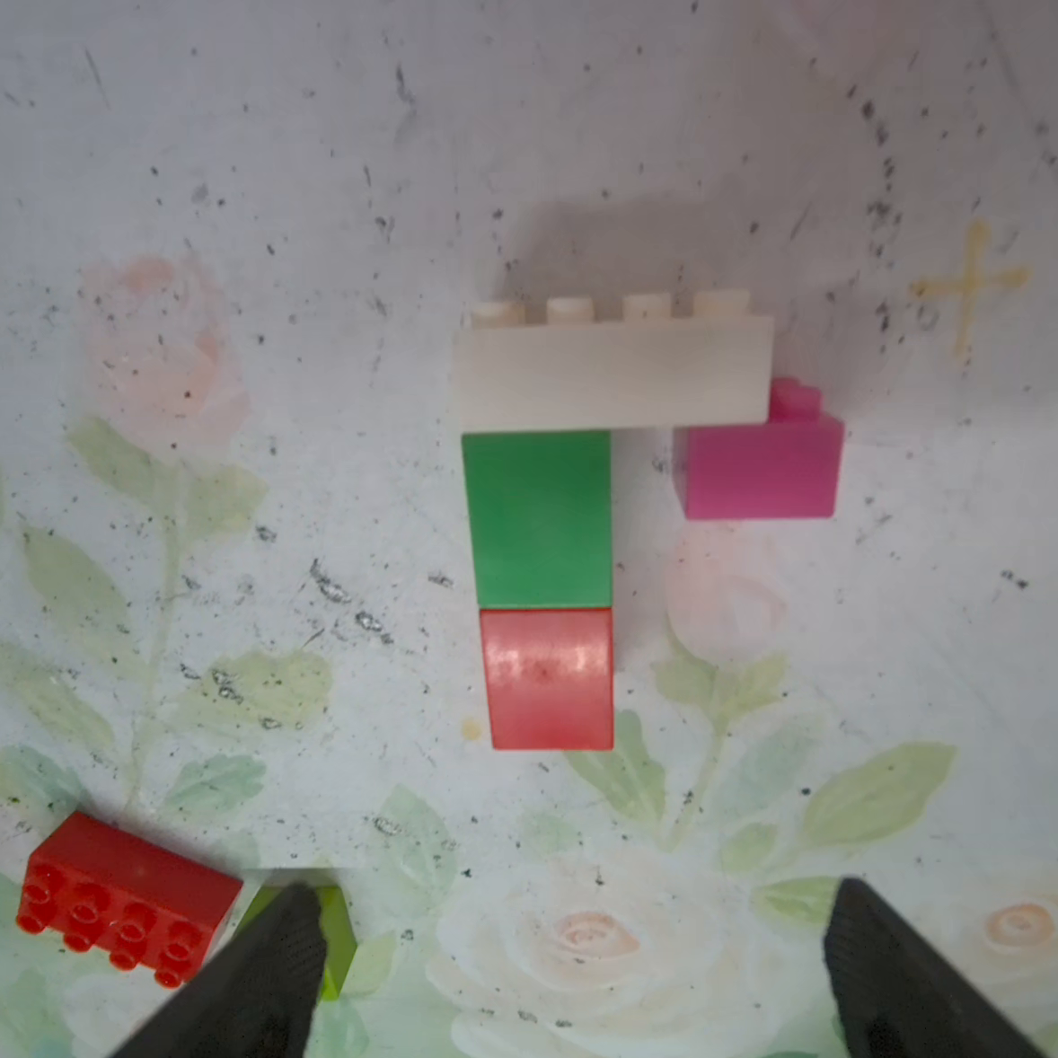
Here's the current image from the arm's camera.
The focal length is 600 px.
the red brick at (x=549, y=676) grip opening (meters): 0.03
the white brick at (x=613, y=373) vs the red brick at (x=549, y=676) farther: red brick
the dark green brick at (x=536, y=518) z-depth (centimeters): 13
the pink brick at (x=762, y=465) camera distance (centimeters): 13
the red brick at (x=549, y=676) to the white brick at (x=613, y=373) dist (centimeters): 7
